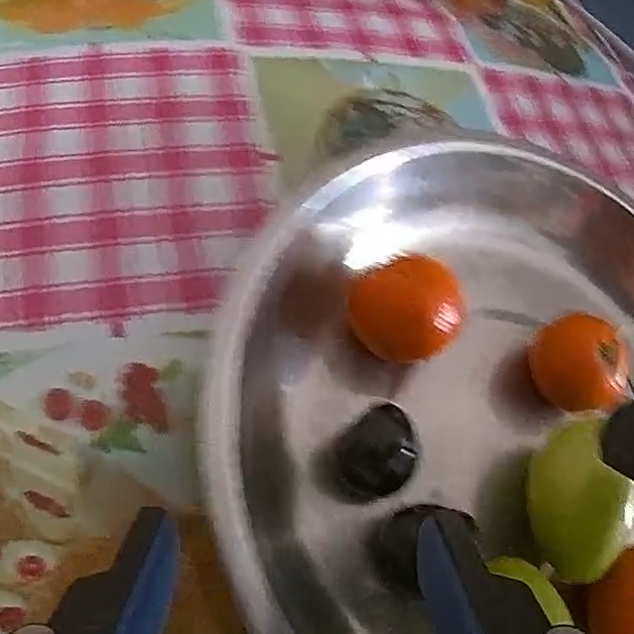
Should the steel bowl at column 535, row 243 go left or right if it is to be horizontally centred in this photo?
left
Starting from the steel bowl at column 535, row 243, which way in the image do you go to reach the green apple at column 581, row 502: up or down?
down
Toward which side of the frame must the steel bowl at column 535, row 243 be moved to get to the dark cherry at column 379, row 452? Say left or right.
left
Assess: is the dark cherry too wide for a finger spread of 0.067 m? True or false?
False
